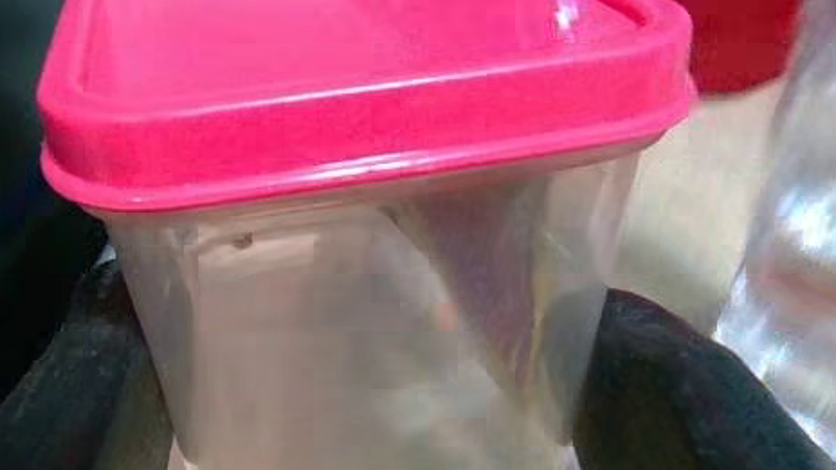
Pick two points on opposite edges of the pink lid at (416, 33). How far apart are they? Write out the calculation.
Physical span: about 6.2 cm
Edge pixels: (40, 81), (673, 2)
Span in pixels = sqrt((673 - 40)^2 + (81 - 2)^2) = 638 px
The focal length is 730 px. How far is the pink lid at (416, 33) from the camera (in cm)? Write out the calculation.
Distance = focal length * physical span / span in pixels = 730 * 6.2 / 638 = 7.1 cm
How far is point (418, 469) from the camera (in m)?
0.101
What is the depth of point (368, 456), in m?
0.099
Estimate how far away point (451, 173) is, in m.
0.065
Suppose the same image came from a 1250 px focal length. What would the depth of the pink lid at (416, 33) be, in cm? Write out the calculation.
Distance = focal length * physical span / span in pixels = 1250 * 6.2 / 638 = 12.1 cm
